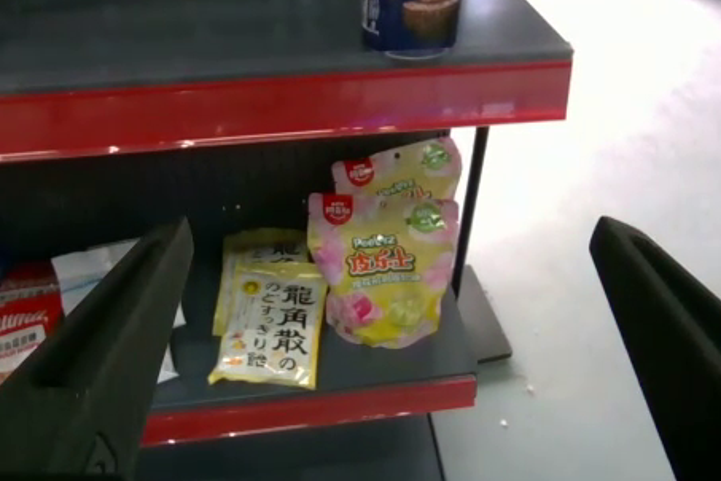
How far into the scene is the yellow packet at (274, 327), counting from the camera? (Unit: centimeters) 70
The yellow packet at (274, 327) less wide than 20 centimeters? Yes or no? Yes
